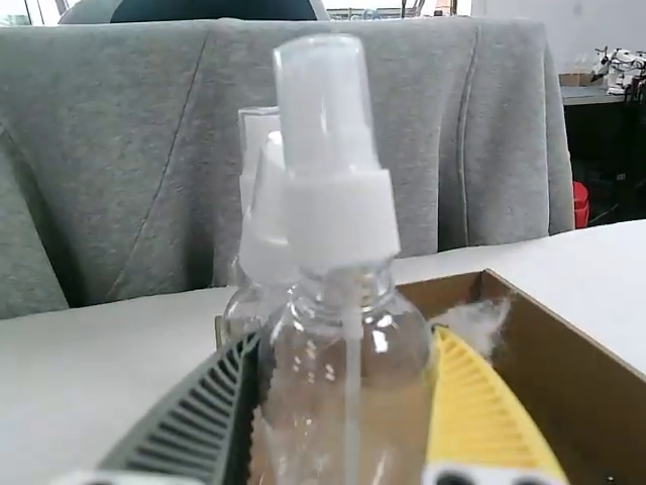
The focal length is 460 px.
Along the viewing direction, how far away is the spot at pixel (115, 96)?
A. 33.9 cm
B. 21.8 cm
A. 33.9 cm

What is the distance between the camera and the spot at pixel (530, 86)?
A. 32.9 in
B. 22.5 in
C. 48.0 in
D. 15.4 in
D. 15.4 in

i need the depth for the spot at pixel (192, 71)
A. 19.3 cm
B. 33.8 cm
B. 33.8 cm

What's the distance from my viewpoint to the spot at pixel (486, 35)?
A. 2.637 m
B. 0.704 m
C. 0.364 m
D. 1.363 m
C. 0.364 m

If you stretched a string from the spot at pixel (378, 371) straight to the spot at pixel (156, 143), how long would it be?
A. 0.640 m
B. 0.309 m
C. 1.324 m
B. 0.309 m

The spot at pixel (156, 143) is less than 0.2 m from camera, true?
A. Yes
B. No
B. No

